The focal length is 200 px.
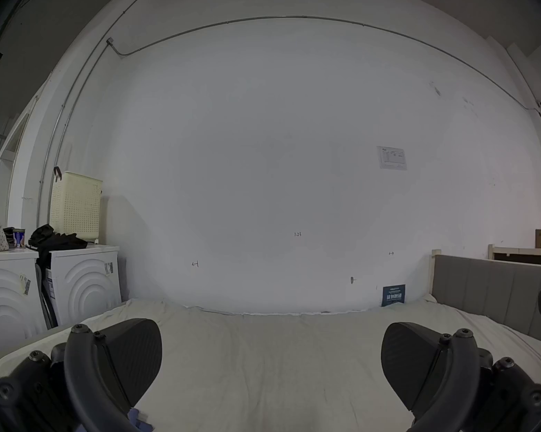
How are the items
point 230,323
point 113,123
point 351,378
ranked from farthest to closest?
point 113,123
point 230,323
point 351,378

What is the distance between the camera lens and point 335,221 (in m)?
1.13

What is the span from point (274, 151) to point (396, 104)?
106.2 centimetres

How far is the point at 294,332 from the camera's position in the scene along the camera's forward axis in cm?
77.6

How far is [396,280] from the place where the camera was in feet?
3.48

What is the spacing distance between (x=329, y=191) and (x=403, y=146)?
0.69 m

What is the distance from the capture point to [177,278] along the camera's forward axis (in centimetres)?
116.5

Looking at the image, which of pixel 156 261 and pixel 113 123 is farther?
pixel 113 123

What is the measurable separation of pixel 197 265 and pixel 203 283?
125 millimetres

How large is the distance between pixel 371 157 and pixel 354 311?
981 mm

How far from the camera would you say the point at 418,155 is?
1.13m

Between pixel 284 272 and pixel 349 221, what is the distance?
1.631 feet

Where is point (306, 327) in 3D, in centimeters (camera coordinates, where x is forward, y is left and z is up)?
(83.1, -17.0, -53.0)

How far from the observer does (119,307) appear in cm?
81.4

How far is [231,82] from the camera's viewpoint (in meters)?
1.27

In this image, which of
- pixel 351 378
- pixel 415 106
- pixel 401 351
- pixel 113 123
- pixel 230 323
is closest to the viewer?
pixel 401 351

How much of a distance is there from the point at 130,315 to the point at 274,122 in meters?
1.43

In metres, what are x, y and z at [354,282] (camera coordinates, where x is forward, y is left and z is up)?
(1.083, -0.513, -0.406)

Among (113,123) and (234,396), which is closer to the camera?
(234,396)

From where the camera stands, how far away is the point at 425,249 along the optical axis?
1063mm

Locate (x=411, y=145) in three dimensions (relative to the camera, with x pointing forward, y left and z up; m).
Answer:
(1.139, -1.023, 0.531)

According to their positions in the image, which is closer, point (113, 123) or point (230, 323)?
point (230, 323)

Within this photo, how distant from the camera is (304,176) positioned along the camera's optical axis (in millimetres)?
1167
